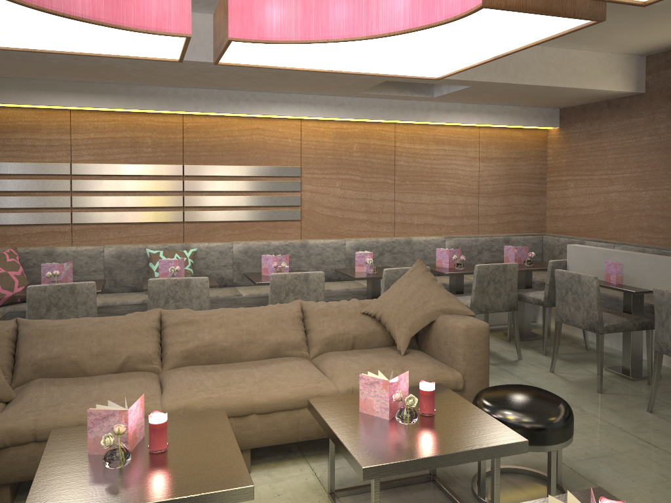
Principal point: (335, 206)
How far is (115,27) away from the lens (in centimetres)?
202

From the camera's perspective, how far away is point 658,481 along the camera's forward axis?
2.65 m

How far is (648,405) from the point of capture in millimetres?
3463

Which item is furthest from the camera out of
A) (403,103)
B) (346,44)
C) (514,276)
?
(403,103)

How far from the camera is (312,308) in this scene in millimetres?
3357

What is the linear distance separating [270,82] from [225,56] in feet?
7.05

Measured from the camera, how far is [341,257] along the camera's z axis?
5416 millimetres

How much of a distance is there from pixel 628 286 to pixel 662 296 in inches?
29.1

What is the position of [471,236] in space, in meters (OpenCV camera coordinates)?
(1.38, 0.31, 5.88)

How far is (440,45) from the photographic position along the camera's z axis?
2305mm

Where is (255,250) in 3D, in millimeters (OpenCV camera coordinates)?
(-714, 397, 5155)

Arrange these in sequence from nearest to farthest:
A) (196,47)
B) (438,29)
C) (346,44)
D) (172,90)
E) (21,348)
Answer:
1. (438,29)
2. (346,44)
3. (21,348)
4. (196,47)
5. (172,90)

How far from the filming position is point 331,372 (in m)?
2.99

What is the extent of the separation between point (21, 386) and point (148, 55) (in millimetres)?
1680

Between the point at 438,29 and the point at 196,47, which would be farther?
the point at 196,47

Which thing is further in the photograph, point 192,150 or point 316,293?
point 192,150

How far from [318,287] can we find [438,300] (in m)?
0.99

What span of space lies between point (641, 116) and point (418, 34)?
3.86 meters

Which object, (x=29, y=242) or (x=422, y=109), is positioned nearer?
(x=29, y=242)

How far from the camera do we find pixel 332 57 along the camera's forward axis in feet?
8.26

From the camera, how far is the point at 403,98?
5.46 metres

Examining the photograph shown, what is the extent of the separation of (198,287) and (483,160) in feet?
11.6

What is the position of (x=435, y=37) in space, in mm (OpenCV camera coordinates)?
(375, -634, 2174)
